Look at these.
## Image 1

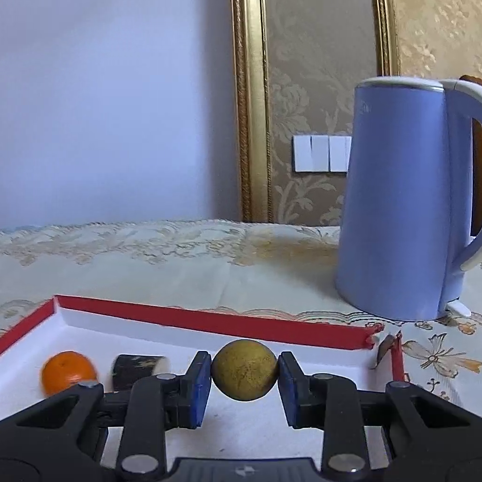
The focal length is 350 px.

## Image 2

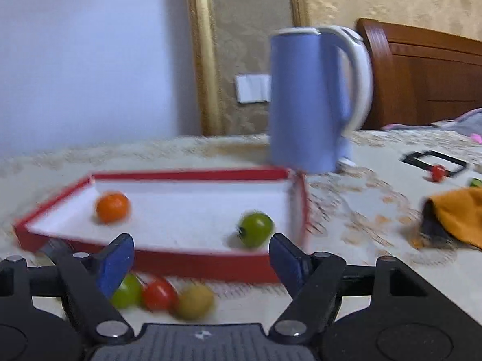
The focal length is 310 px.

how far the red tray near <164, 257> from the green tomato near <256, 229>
The straight-line distance between the red tray near <164, 257> and the green tomato near <256, 229> is 0.085 metres.
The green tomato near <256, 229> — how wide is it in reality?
In reality, the green tomato near <256, 229> is 0.035 metres wide.
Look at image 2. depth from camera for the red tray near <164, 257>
From the lens, the red tray near <164, 257> is about 0.246 metres away.
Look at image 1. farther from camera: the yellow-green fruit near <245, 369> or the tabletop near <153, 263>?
Given the yellow-green fruit near <245, 369> and the tabletop near <153, 263>, the farther one from the lens is the tabletop.
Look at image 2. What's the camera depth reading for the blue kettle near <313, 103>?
The blue kettle near <313, 103> sits 0.436 metres from the camera.
